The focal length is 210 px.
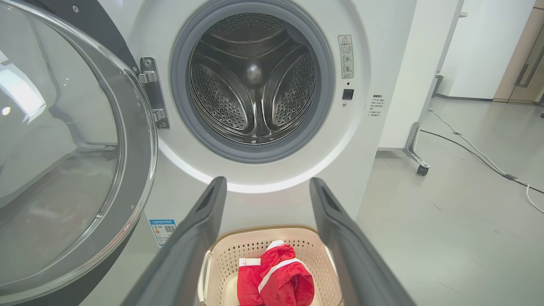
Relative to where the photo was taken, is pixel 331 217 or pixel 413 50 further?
pixel 413 50

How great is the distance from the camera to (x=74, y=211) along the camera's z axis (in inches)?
9.06

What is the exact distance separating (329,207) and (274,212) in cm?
48.4

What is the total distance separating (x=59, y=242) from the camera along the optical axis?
212 mm

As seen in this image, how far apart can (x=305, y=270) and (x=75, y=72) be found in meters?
0.464

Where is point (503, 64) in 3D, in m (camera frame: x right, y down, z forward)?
(2.969, -1.139, 2.496)

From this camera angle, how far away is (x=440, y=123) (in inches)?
70.66

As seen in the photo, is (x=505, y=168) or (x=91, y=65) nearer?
(x=91, y=65)

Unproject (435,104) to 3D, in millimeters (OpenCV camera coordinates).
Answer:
(1951, -573, 2440)

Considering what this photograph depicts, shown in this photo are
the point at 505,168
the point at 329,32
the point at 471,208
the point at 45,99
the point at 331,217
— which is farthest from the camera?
the point at 505,168

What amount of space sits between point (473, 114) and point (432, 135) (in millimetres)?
1127

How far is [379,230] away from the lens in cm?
69.5

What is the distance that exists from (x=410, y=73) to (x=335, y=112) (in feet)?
2.507

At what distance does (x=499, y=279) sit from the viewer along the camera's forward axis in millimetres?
545

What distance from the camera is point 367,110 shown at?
42.7 cm

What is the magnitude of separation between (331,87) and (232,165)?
0.908ft

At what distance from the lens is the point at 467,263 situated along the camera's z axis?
59.2 centimetres

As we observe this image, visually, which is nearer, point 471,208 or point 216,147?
point 216,147

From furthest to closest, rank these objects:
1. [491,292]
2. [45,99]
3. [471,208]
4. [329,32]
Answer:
[471,208], [491,292], [329,32], [45,99]

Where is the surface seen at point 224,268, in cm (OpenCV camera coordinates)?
(-11.5, 27.7, 48.8)

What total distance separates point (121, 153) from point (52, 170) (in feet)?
0.298

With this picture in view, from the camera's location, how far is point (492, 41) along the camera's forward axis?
2.361m

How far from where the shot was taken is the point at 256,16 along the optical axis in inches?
14.93
